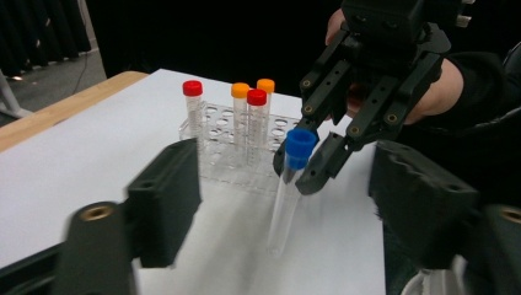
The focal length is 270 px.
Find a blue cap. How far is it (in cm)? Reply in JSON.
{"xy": [301, 138], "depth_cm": 15.5}
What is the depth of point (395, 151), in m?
0.090
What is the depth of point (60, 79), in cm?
190.2
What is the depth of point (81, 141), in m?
0.393
